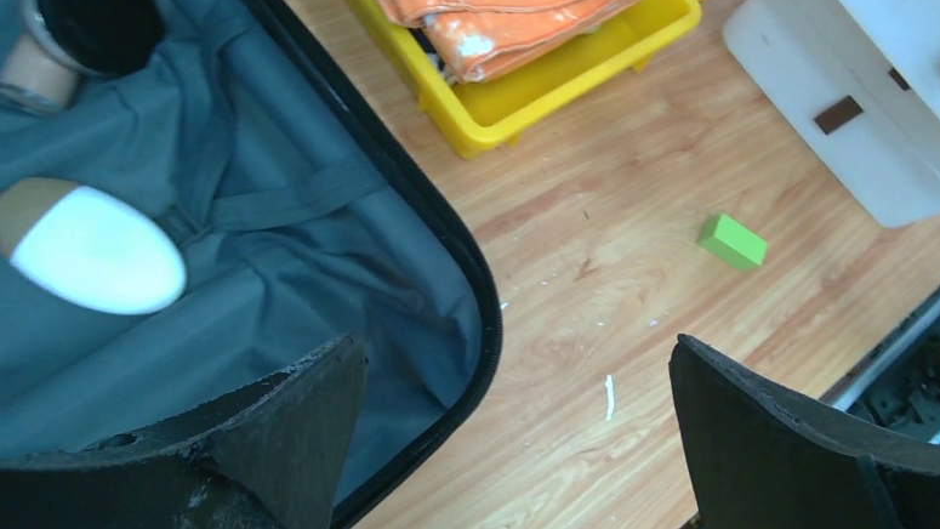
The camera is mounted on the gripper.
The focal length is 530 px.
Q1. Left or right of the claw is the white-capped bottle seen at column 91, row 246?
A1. The white-capped bottle seen at column 91, row 246? left.

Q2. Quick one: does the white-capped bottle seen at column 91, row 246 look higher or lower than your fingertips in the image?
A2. The white-capped bottle seen at column 91, row 246 is higher in the image.

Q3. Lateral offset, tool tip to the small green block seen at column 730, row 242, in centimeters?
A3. 17 centimeters right to line up with the small green block seen at column 730, row 242.

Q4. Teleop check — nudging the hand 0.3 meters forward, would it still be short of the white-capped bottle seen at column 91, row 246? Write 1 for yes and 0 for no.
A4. 0

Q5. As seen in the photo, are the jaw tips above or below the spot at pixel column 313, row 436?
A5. In the photo, the jaw tips are above the spot at pixel column 313, row 436.

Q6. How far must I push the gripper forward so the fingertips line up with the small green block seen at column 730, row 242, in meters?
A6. 0.22 meters in the pointing direction.

